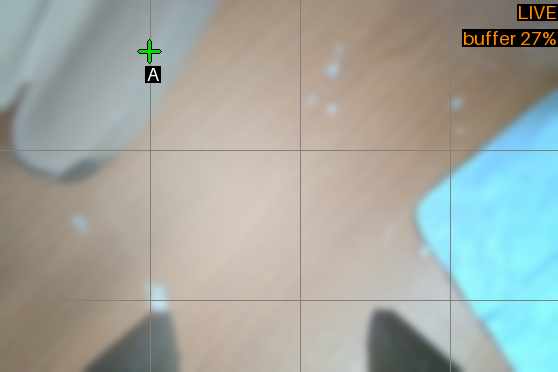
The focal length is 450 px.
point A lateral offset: 3 cm left
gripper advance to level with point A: 5 cm
